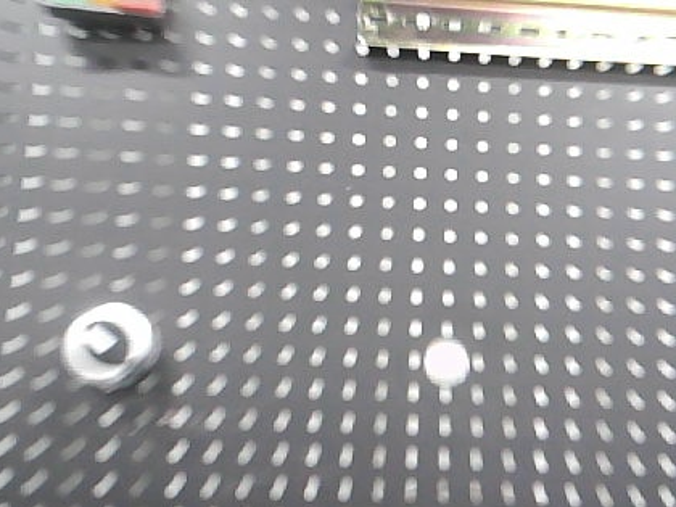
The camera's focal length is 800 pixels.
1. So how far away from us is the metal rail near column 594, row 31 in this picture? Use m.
The depth is 0.42 metres.
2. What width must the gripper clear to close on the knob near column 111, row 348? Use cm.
Looks like 4 centimetres.
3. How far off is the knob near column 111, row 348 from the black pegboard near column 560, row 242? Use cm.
Estimated: 22 centimetres.
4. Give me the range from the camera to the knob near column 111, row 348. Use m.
Estimated at 0.36 metres.
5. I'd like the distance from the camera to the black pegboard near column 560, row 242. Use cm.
It's 41 centimetres away.
